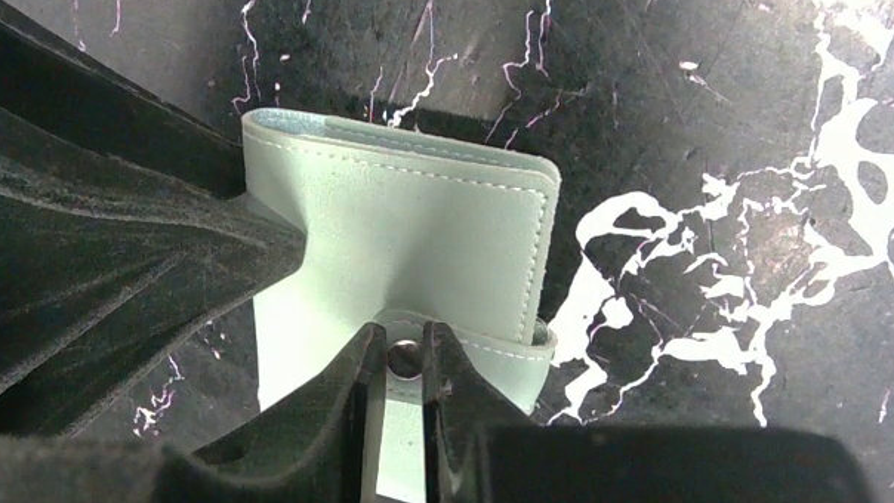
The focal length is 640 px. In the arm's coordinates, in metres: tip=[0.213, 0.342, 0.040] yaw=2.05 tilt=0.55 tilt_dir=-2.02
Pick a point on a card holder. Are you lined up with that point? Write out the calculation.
Card holder: pixel (422, 210)
Going straight down, the gripper lands at: (410, 323)
Error right in the image ≈ 0.003 m
Error up in the image ≈ 0.029 m
Image right, in the arm's axes = (cos(yaw), sin(yaw)) = (cos(2.05), sin(2.05)) = (-0.461, 0.887)
Image up, in the arm's axes = (-sin(yaw), cos(yaw)) = (-0.887, -0.461)
Move = error right * image right + error up * image up = 0.003 * (-0.461, 0.887) + 0.029 * (-0.887, -0.461) = (-0.027, -0.011) m
New position = tip + move = (0.213, 0.342) + (-0.027, -0.011) = (0.186, 0.331) m
Distance to move = sqrt((-0.027)^2 + (-0.011)^2) = 0.029 m
Lined up (within 0.02 m)? 0.029 >= 0.02, so no
